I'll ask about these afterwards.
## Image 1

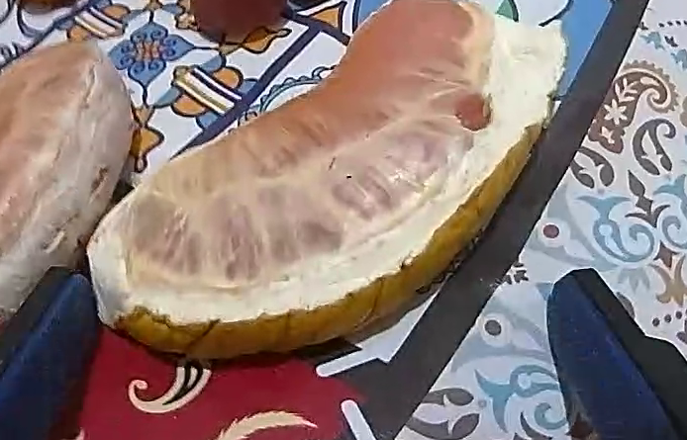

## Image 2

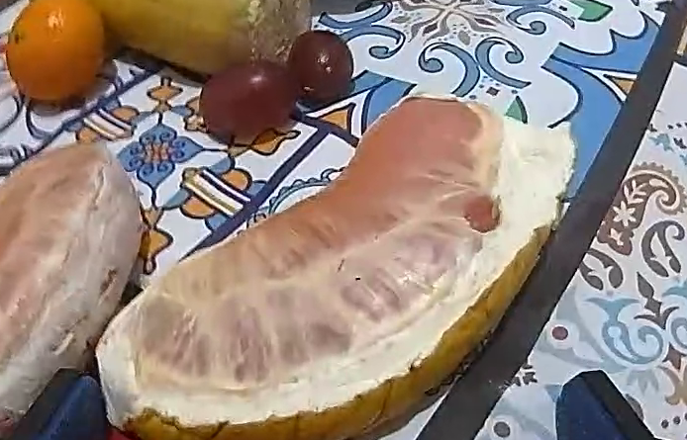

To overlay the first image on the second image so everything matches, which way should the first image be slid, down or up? Down.
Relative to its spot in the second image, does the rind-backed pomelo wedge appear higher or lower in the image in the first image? Higher.
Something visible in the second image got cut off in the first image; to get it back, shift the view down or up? Up.
